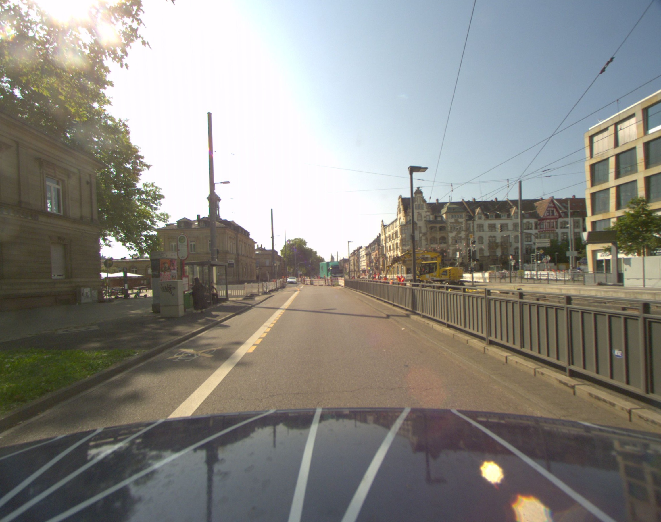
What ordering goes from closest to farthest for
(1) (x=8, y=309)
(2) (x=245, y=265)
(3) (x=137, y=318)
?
1. (3) (x=137, y=318)
2. (1) (x=8, y=309)
3. (2) (x=245, y=265)

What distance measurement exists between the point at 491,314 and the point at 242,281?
1990 inches

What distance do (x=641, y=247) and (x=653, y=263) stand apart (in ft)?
51.2

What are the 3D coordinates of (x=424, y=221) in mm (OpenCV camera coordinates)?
(26486, -10854, 76246)

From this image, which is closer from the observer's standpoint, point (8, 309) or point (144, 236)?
point (8, 309)

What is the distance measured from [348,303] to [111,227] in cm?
2256

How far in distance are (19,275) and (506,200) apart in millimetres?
100886

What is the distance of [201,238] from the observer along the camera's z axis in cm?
4479

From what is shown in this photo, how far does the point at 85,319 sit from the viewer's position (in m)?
10.5

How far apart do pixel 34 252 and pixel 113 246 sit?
65.3ft

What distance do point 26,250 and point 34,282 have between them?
5.73ft

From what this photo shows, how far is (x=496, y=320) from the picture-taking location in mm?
4258

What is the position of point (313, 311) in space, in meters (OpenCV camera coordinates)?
(-0.78, 2.36, 12.01)

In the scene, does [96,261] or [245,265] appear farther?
[245,265]

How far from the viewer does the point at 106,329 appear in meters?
8.41

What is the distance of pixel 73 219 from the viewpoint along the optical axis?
52.7 ft

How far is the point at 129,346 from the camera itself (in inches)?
243

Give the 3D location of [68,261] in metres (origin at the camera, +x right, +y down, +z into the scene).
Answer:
(-16.11, 0.05, 15.43)

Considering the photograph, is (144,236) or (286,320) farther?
(144,236)

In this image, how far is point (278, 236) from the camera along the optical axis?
4598 cm

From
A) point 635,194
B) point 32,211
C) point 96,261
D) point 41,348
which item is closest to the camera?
point 41,348

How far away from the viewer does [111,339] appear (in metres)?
7.06

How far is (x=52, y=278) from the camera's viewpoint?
47.9ft
